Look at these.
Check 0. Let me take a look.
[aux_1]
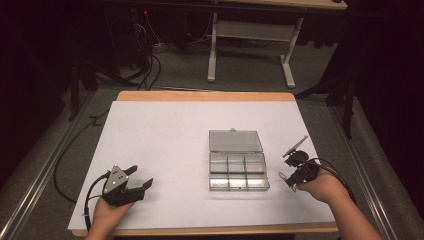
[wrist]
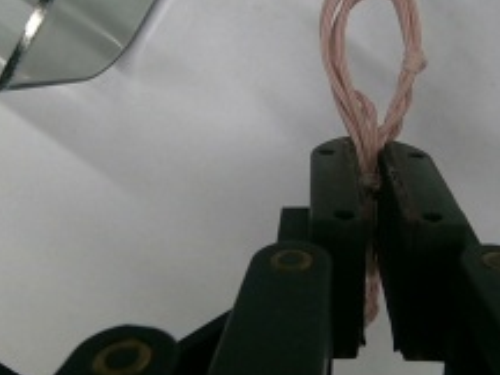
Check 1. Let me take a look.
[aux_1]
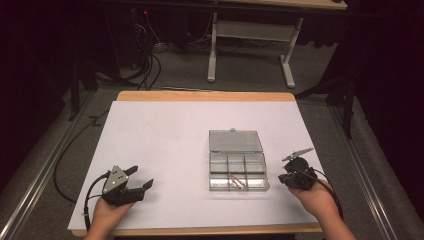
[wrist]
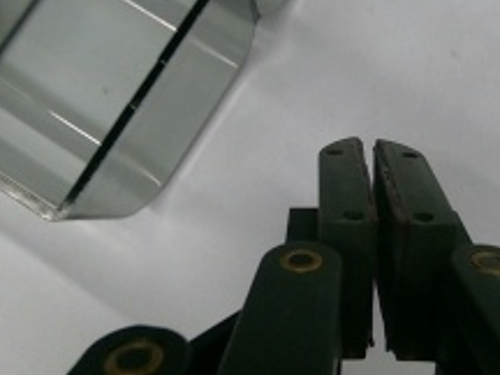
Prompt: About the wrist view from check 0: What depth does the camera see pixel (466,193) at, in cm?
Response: 12.8 cm

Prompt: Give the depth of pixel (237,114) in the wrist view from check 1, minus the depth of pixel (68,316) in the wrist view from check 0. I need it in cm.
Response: -2.2 cm

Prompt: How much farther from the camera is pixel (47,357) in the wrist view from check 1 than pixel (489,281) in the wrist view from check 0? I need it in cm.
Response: 7.7 cm

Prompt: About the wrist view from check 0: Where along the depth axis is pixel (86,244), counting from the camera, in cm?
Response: 15.4 cm

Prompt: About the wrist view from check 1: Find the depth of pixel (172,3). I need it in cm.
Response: 14.4 cm

